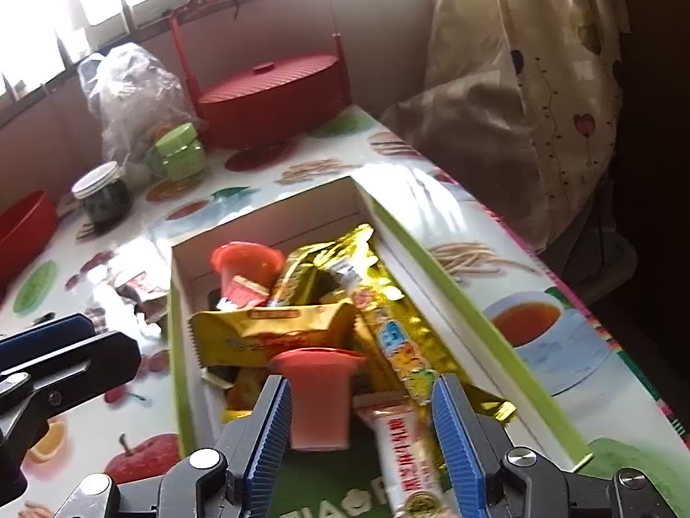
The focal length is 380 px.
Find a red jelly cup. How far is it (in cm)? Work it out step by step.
Pixel: (320, 373)
Edge pixels: (317, 347), (317, 451)
Span in the image = 451 - 347 = 104 px
Actual span: about 4.5 cm
Distance from the camera = focal length * actual span / span in the image = 380 * 4.5 / 104 = 16.4 cm
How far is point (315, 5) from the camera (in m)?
0.555
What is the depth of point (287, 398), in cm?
11.2
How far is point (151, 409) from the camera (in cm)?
20.4
